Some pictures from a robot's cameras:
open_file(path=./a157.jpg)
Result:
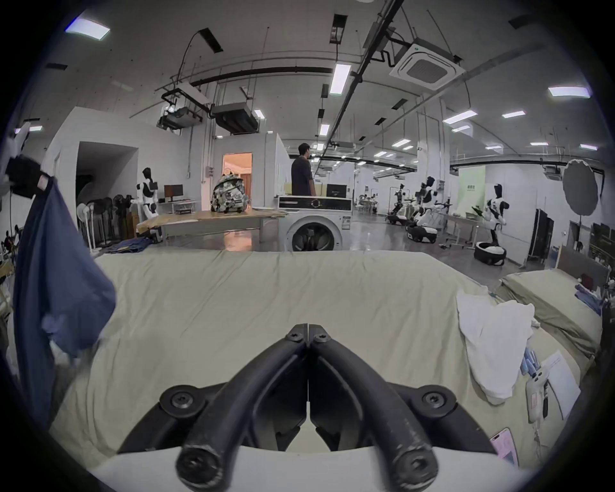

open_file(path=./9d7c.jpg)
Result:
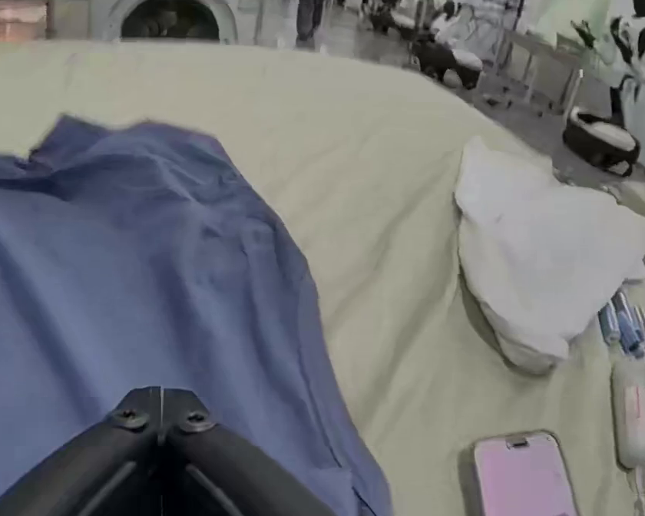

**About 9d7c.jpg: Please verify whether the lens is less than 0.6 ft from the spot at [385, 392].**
No

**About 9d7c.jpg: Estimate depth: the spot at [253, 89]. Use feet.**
2.2 ft, roughly.

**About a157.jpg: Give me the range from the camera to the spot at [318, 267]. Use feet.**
Somewhere near 2.4 ft.

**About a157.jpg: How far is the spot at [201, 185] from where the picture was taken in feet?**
It's about 17.2 ft away.

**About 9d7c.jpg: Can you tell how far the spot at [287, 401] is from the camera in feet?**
Its depth is about 0.8 ft.

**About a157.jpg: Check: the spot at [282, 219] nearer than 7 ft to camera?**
Yes

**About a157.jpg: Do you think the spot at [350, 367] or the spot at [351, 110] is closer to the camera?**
The spot at [350, 367] sits closer.

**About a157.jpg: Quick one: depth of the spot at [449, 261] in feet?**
The depth is 8.3 ft.

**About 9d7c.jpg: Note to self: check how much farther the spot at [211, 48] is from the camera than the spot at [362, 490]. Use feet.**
My estimate is 2.1 ft.

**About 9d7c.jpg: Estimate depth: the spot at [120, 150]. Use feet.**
Somewhere near 1.1 ft.

